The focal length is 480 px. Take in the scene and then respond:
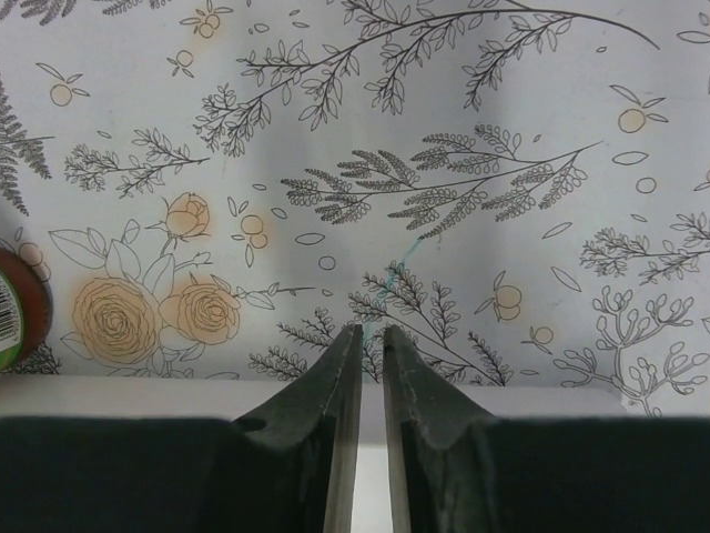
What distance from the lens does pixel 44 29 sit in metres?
0.181

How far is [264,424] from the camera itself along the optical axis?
0.072m

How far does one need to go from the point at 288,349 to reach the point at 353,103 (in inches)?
3.84

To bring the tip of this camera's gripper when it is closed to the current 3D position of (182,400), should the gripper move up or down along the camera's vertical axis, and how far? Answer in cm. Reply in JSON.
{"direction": "down", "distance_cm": 3.4}

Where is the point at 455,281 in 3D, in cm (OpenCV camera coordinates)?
(3.8, 0.6, 17.9)

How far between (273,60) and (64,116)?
0.085 meters

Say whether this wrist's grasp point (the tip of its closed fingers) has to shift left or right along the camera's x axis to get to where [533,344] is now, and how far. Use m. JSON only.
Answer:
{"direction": "right", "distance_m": 0.063}

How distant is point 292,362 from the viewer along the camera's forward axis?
19.6cm

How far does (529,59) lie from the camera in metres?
0.159

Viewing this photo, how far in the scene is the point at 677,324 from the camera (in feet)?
0.557

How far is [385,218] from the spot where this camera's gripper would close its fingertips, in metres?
0.048

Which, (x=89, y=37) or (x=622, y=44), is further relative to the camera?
(x=89, y=37)

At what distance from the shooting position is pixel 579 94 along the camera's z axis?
0.520 feet

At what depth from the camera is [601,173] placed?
163 millimetres

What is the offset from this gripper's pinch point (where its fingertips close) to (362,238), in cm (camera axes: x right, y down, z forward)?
(-0.2, -3.1, 3.1)

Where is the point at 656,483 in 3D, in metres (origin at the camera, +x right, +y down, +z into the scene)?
(0.019, 0.014, 0.029)

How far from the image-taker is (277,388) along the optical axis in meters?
0.195

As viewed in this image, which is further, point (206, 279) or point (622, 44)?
point (206, 279)

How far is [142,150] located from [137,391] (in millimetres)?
97

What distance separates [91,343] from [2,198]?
0.224 feet

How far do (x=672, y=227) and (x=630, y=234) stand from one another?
0.014m

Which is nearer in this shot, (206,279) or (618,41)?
(618,41)

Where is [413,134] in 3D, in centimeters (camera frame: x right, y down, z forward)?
(2.1, -4.6, 17.0)

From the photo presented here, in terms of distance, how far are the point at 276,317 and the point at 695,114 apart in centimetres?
16.5

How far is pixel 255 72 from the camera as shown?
0.173m
